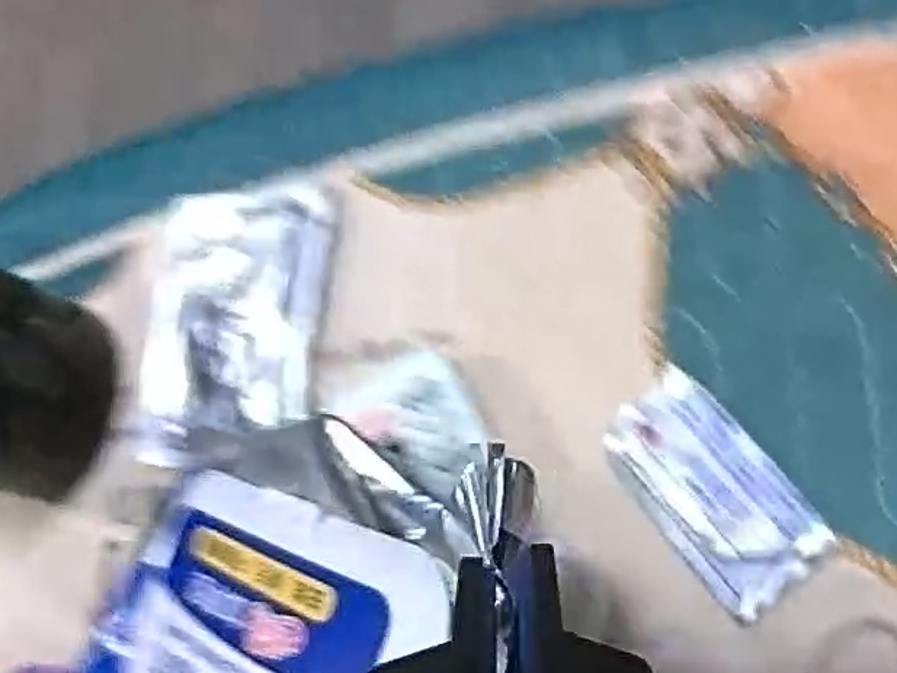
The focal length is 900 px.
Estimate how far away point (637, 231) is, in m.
0.242
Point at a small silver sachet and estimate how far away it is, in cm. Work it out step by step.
Pixel: (720, 515)
Endpoints: (663, 535), (762, 451)
Apparent size = sqrt((762 - 663)^2 + (535 - 451)^2) = 130 px
Actual size: about 3.2 cm
Distance = focal length * actual size / apparent size = 900 * 3.2 / 130 = 22.2 cm
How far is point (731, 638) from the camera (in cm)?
20.3
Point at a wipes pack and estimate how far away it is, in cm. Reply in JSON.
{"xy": [247, 640], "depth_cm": 16.0}
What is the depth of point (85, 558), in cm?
30.0
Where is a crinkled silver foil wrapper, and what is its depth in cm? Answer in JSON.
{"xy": [492, 494], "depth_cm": 14.0}
